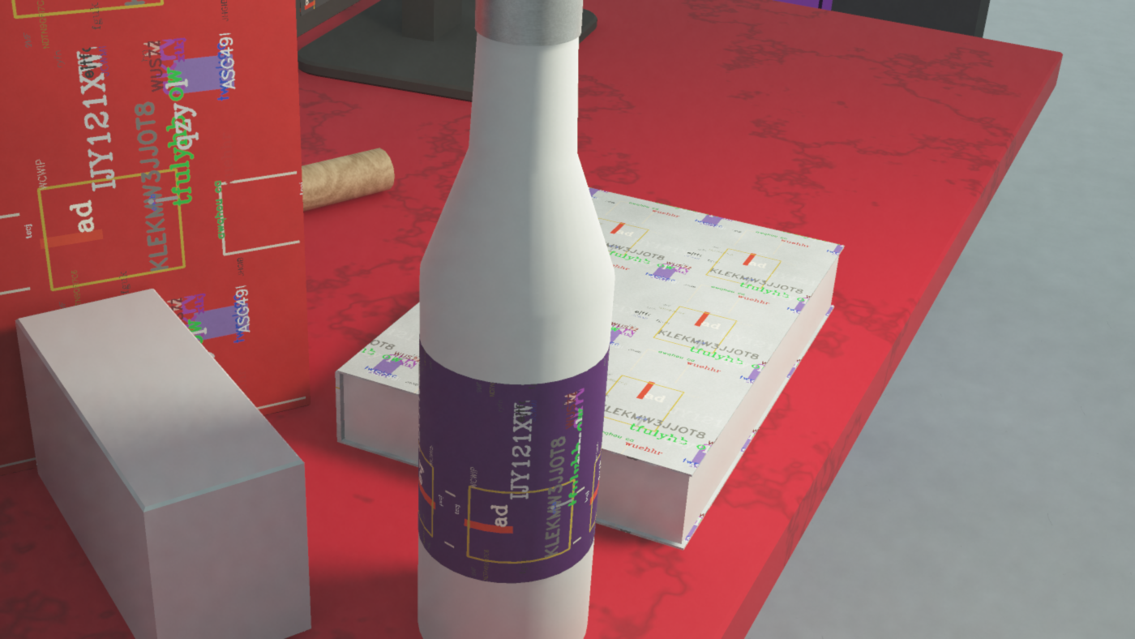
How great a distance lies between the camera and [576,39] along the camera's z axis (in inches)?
15.65

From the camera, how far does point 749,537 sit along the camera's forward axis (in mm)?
552

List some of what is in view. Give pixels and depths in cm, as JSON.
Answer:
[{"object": "bottle", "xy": [514, 349], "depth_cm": 41.5}]

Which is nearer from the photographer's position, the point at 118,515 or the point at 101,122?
the point at 118,515

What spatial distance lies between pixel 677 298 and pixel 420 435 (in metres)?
0.221

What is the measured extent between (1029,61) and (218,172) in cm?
76.3

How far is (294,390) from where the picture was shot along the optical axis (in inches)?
23.97

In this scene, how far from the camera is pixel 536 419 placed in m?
0.428

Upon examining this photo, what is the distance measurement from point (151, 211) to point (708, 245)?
0.914 feet

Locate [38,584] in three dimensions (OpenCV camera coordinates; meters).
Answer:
(-0.188, 0.094, 0.504)

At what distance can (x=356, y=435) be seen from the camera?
1.937 feet

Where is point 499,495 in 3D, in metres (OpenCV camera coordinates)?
(-0.021, 0.055, 0.440)

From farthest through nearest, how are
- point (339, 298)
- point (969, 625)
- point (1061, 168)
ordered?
point (1061, 168) → point (969, 625) → point (339, 298)

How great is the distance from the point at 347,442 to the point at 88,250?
0.429 feet

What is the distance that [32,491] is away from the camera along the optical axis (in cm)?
55.2

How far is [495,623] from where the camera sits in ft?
1.526

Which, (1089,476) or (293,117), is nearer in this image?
(293,117)

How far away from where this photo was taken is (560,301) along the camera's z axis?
1.354 ft
